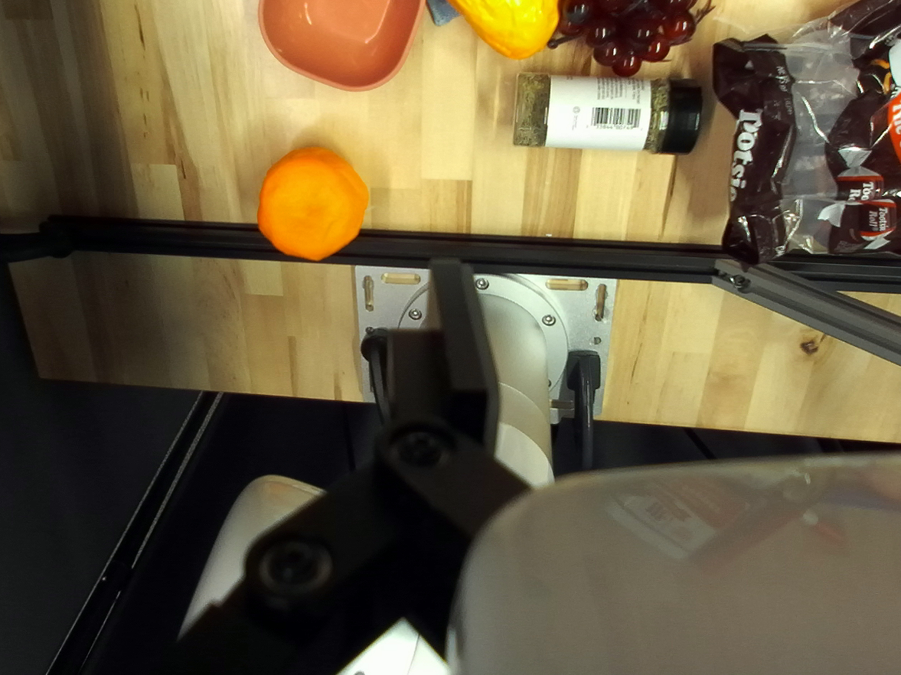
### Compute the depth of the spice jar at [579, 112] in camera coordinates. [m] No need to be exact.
0.47 meters

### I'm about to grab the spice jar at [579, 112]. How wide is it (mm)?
41 millimeters

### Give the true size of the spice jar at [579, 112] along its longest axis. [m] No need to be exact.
0.11 meters

